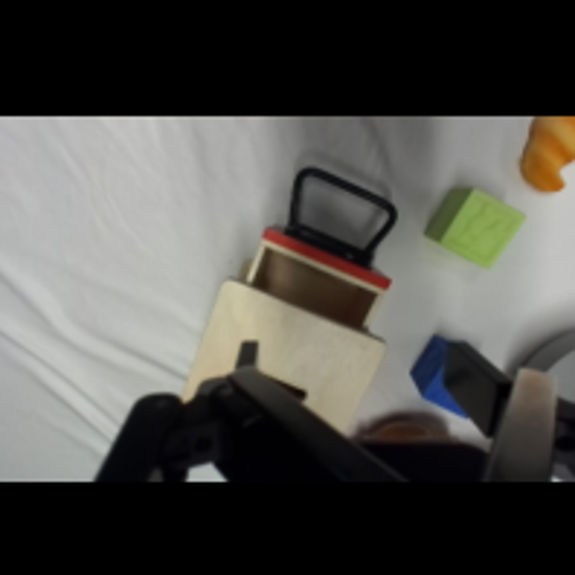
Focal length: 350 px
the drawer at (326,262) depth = 0.300 m
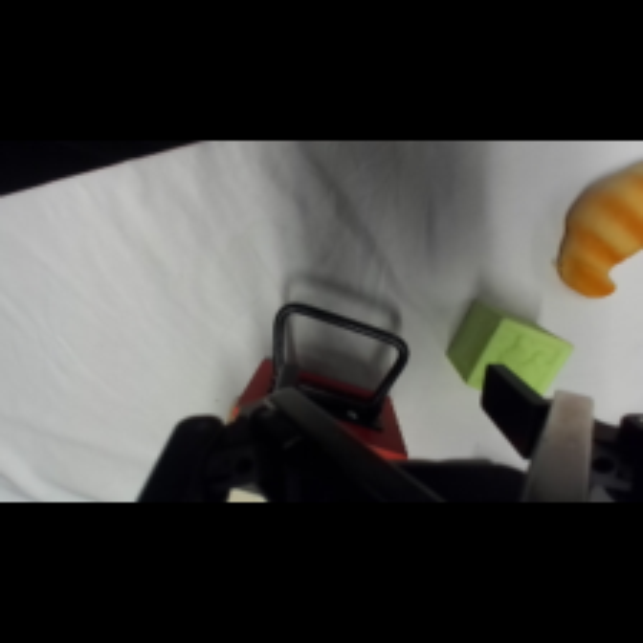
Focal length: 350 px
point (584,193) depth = 0.256 m
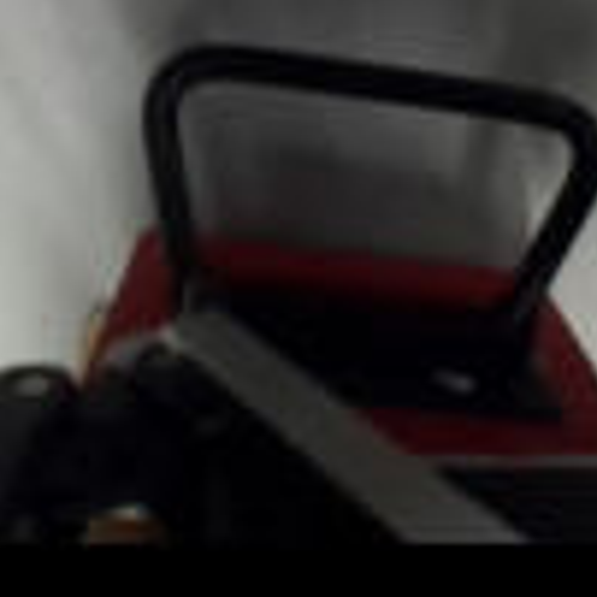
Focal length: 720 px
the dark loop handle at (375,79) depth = 0.137 m
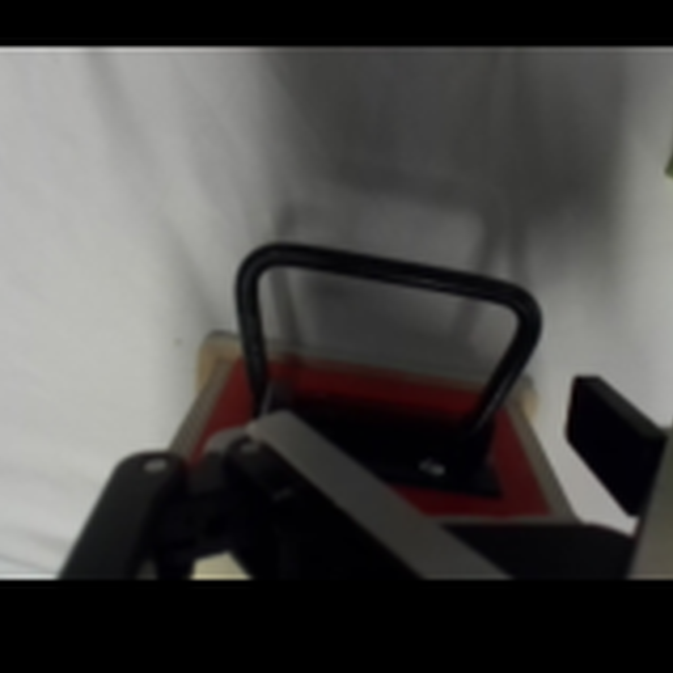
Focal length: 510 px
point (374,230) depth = 0.208 m
